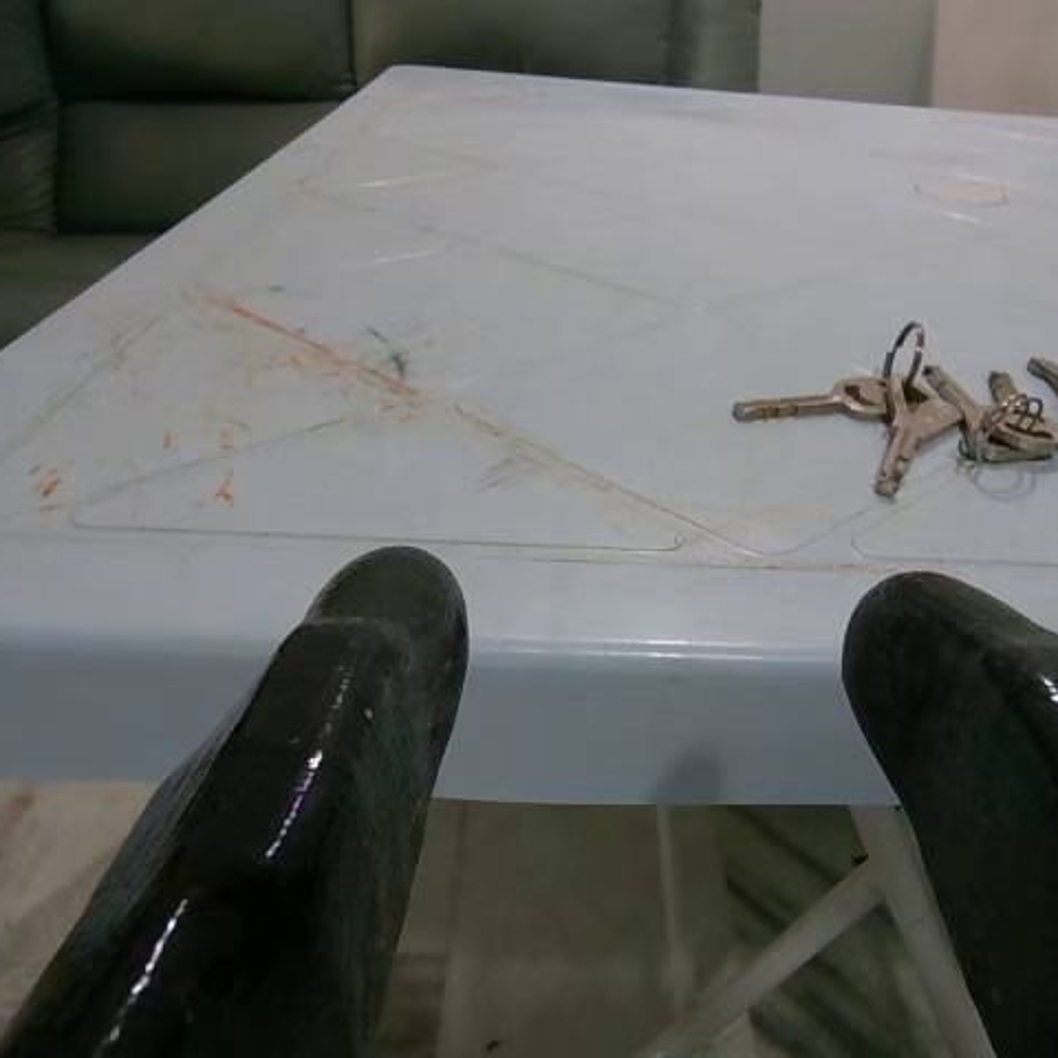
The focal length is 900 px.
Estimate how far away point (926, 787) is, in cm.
8.6
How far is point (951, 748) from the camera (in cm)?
8.1
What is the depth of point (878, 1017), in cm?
83.4
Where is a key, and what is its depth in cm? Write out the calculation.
Pixel: (858, 395)
Opposite edges: (752, 399), (884, 397)
Apparent span = √((884 - 752)² + (399 - 397)²) = 132 px
Actual span ≈ 3.8 cm
Depth = focal length · actual span / apparent span = 900 · 3.8 / 132 = 25.9 cm
